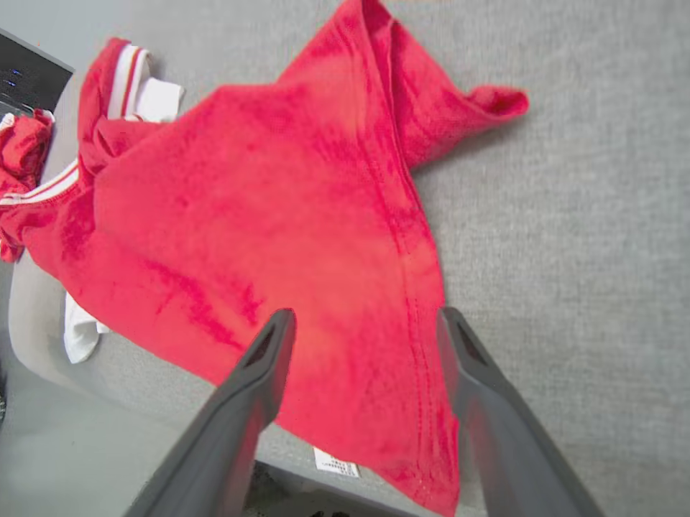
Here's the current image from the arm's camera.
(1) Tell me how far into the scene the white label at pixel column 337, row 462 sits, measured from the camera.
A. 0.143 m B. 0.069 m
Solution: A. 0.143 m
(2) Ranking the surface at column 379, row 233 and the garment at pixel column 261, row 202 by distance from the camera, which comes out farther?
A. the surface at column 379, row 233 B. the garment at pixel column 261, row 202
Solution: B. the garment at pixel column 261, row 202
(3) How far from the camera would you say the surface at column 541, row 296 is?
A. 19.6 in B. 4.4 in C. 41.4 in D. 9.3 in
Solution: B. 4.4 in
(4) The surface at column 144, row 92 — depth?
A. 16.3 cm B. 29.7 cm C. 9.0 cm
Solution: B. 29.7 cm
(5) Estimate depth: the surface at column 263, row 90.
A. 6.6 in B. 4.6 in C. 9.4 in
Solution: A. 6.6 in
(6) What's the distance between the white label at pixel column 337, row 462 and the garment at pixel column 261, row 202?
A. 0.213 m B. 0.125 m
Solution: B. 0.125 m
